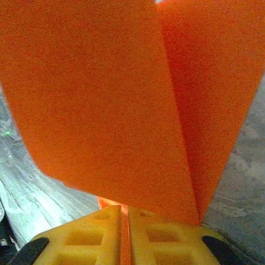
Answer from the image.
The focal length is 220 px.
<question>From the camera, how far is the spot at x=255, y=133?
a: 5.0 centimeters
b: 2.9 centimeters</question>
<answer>a: 5.0 centimeters</answer>
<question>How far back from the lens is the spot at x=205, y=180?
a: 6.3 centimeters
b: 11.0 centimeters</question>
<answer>a: 6.3 centimeters</answer>
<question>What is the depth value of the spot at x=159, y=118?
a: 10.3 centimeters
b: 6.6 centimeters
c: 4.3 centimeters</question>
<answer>b: 6.6 centimeters</answer>
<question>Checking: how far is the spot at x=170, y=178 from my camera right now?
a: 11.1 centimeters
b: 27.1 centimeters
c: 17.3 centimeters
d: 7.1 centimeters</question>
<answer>d: 7.1 centimeters</answer>
